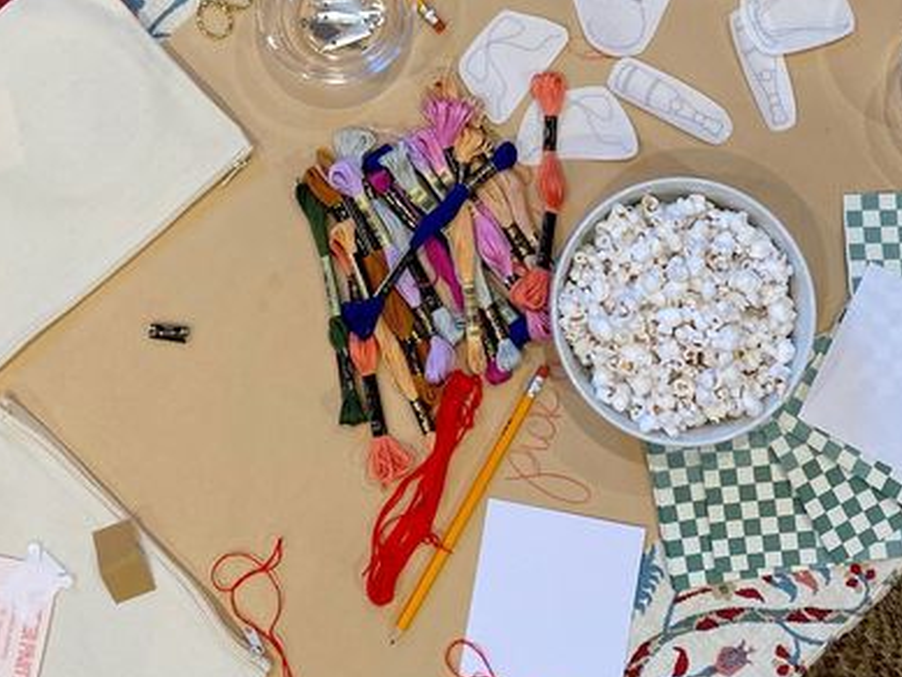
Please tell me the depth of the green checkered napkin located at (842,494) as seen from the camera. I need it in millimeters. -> 1181
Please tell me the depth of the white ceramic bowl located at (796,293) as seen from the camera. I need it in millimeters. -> 1155
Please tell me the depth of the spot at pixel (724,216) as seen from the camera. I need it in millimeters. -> 1165
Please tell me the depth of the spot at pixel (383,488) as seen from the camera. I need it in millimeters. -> 1196
